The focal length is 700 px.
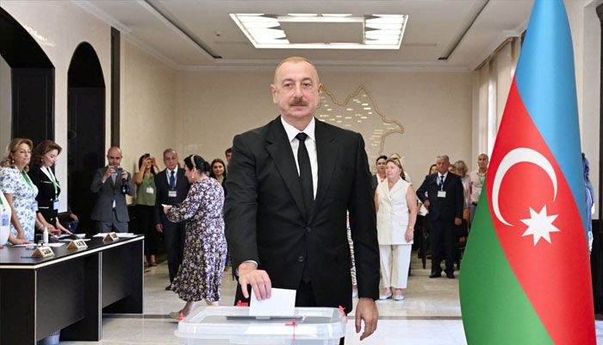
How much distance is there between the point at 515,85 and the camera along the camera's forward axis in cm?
242

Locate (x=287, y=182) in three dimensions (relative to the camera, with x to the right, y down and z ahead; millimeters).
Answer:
(-44, 31, 2174)

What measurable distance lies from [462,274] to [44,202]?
18.4 feet

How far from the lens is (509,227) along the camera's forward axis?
7.75ft

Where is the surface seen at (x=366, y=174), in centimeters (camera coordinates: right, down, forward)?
(21, 1, 232)

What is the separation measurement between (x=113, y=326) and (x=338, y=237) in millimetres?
4655

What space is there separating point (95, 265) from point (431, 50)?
8.65 metres

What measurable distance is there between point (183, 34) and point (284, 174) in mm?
9410

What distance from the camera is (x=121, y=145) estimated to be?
423 inches

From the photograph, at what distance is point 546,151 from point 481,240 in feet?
1.24

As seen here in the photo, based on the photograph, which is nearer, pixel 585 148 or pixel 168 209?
pixel 168 209

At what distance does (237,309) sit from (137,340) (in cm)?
441

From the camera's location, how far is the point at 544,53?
233cm

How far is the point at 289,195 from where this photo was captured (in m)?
2.19

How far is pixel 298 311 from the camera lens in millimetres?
1718

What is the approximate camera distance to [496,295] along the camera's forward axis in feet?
7.79

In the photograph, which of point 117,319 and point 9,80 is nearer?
point 117,319

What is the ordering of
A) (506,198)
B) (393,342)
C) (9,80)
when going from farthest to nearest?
1. (9,80)
2. (393,342)
3. (506,198)

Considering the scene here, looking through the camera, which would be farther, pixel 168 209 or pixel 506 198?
pixel 168 209

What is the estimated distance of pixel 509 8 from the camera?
363 inches

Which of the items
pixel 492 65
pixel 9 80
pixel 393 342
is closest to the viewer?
pixel 393 342

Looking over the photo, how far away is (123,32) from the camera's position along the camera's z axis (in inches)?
421

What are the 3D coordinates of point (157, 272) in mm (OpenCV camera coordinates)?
(-2087, 1451, 10188)
